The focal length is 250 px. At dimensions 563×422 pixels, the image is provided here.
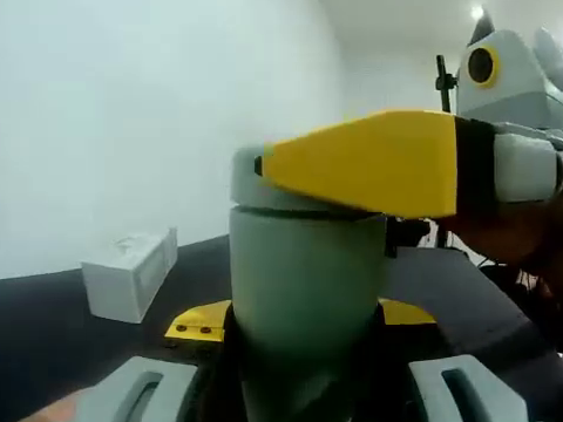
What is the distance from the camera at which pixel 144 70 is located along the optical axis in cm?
41.6

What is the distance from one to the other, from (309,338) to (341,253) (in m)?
0.03

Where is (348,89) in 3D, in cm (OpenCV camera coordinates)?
(67.1, -121.8, 221.8)

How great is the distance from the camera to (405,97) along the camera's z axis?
2.02 m

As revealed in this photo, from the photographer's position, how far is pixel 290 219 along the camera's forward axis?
0.229 ft

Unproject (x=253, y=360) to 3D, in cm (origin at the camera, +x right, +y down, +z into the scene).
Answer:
(-1.2, 6.0, 8.6)

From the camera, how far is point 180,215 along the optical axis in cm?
57.7

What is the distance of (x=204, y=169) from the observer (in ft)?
2.12

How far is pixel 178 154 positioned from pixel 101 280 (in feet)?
1.37

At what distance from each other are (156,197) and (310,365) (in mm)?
523

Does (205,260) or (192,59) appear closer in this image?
(205,260)

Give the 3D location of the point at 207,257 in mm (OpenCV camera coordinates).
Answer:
(-157, 98, 500)

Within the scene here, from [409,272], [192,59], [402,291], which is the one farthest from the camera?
[192,59]

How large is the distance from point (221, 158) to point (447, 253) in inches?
26.79

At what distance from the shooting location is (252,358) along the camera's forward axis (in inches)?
3.40

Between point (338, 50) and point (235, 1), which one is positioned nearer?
point (235, 1)

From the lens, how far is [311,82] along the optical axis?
134.8 cm

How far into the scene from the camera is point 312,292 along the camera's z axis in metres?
0.07

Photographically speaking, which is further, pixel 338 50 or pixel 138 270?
pixel 338 50

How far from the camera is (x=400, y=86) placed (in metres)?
2.01

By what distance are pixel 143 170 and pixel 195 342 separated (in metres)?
0.49

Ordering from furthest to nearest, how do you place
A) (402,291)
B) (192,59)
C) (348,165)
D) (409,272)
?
1. (192,59)
2. (409,272)
3. (402,291)
4. (348,165)

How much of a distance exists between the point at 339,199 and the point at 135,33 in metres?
0.58
